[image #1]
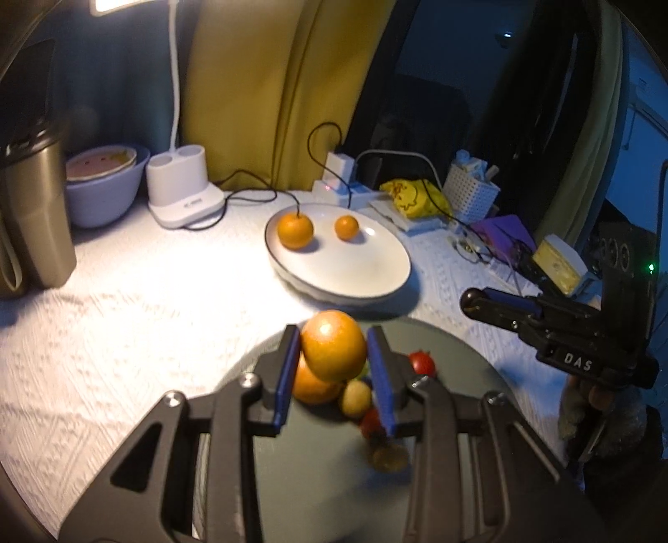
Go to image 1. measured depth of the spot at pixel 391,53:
0.348 m
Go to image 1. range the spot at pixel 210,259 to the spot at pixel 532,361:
0.439 m
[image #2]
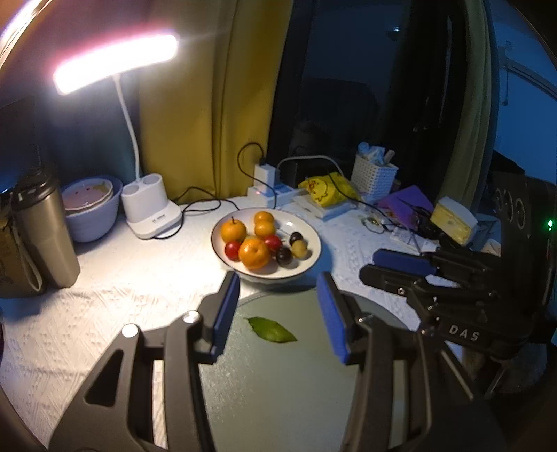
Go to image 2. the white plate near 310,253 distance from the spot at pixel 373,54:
0.740 m
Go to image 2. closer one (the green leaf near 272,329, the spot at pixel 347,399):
The spot at pixel 347,399
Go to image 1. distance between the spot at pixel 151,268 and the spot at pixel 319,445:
0.232 m
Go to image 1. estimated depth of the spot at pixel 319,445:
0.149 m
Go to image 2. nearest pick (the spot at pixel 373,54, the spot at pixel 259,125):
The spot at pixel 259,125
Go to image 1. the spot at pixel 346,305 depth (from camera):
0.262 m
